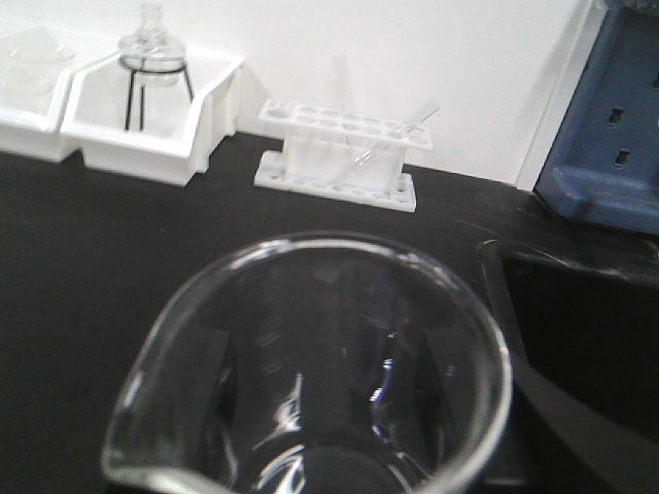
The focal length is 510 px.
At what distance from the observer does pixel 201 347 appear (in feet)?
0.352

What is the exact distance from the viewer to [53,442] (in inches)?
13.68

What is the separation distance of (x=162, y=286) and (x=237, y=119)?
39.9 cm

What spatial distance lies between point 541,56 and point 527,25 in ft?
0.155

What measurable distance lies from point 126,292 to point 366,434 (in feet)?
1.284

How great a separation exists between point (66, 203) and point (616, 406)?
774mm

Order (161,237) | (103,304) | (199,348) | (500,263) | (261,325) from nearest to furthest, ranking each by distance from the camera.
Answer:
(199,348) → (261,325) → (103,304) → (161,237) → (500,263)

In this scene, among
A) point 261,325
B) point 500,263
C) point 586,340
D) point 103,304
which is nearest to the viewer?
point 261,325

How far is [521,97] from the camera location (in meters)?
0.746

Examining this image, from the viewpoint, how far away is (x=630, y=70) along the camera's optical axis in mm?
676

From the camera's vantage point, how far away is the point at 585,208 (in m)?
0.698

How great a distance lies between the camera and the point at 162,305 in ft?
1.546

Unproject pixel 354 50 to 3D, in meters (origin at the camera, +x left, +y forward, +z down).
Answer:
(-0.039, 0.744, -0.260)

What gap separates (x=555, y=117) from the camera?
0.742m

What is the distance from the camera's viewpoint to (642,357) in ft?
2.256

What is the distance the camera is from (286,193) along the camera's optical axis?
67.8 centimetres

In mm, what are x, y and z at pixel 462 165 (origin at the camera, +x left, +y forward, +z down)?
(-214, 813, -103)

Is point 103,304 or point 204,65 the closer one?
point 103,304

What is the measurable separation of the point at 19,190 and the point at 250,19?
384mm

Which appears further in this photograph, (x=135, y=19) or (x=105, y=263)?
(x=135, y=19)

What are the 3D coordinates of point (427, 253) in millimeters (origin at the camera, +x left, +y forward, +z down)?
(-119, 610, 28)

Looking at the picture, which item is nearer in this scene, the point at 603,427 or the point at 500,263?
the point at 603,427

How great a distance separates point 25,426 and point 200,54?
56.8 cm
